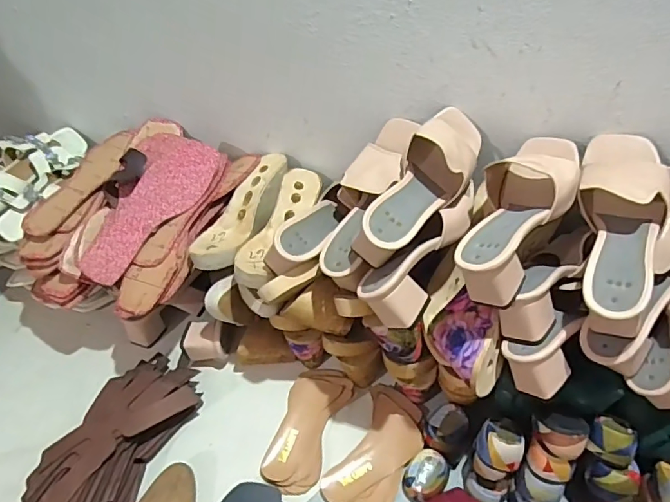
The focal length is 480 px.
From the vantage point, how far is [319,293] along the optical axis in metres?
0.627

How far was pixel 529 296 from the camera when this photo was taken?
49.7 centimetres

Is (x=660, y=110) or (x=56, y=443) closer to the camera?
(x=660, y=110)

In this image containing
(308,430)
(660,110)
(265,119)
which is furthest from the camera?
(265,119)

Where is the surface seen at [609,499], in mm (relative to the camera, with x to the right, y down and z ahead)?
(299, 271, 525)

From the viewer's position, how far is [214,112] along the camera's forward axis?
0.774 meters

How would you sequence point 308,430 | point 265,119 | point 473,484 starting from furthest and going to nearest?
point 265,119, point 308,430, point 473,484

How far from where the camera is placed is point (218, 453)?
2.183 ft

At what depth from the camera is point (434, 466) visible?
2.007 ft

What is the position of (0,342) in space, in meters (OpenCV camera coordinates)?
(-0.562, 0.154, 0.809)

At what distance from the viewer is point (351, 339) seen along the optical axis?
65.5 centimetres

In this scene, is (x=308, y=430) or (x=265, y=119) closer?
(x=308, y=430)

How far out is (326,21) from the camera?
593 mm

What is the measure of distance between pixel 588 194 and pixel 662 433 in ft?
0.922

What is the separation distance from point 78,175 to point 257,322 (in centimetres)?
37.7

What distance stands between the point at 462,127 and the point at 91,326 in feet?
2.268

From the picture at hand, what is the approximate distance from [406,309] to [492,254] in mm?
109

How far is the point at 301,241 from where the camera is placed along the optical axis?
595mm

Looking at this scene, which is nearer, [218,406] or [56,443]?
[56,443]

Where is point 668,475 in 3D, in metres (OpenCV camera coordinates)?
(0.365, 0.247, 0.527)

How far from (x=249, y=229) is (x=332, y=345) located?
20.7 centimetres

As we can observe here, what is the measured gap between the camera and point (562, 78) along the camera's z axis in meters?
0.543

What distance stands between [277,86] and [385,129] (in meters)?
0.172
